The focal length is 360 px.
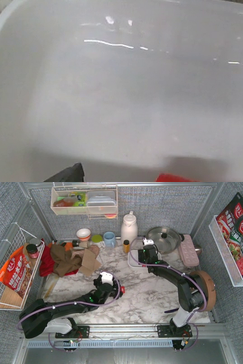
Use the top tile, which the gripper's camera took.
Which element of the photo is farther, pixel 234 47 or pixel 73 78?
pixel 73 78

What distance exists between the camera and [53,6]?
0.805 ft

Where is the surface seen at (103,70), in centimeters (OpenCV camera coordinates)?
(-1.3, -1.5, 28.2)

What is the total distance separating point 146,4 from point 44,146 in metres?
0.13

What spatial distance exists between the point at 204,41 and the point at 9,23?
13.0cm

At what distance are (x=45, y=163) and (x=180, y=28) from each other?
139 millimetres

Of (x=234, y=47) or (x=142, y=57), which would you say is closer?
(x=234, y=47)

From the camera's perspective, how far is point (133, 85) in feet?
0.91

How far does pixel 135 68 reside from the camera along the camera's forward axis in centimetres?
27.9

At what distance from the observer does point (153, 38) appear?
0.883ft

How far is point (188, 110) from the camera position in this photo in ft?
0.88

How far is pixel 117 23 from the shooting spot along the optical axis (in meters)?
0.26

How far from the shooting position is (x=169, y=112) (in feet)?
0.88

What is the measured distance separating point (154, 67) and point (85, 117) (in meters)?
0.07

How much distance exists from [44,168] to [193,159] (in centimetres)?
11.1

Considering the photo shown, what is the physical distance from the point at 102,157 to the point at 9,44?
0.10m

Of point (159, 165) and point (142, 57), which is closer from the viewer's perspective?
point (159, 165)

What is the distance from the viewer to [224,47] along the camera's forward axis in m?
0.26

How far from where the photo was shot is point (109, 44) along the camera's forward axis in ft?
0.93

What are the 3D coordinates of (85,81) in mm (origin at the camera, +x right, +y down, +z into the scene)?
(-27, -7, 282)

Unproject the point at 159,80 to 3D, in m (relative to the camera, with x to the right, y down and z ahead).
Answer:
(0.029, -0.008, 0.275)
